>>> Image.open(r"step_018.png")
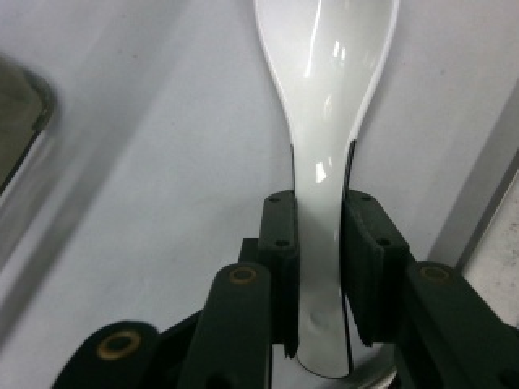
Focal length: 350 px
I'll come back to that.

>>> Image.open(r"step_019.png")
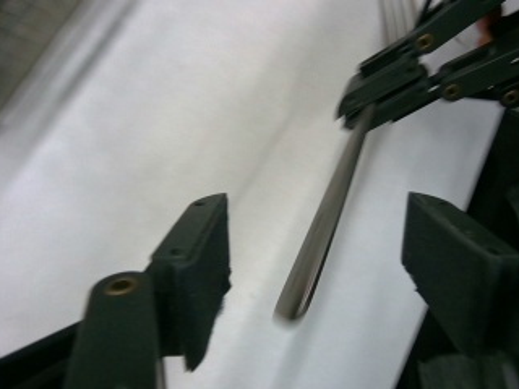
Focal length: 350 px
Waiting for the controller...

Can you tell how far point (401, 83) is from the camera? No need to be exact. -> approx. 15 centimetres
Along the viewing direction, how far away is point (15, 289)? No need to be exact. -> approx. 18 centimetres
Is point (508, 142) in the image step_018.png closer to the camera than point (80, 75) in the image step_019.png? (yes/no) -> yes
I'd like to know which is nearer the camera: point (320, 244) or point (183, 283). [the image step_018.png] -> point (320, 244)
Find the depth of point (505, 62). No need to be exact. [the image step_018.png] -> approx. 11 centimetres
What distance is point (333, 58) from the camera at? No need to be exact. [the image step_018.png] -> approx. 9 centimetres
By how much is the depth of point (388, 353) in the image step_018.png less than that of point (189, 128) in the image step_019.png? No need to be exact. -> 10 centimetres
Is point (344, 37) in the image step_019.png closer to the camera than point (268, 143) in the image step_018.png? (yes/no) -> no
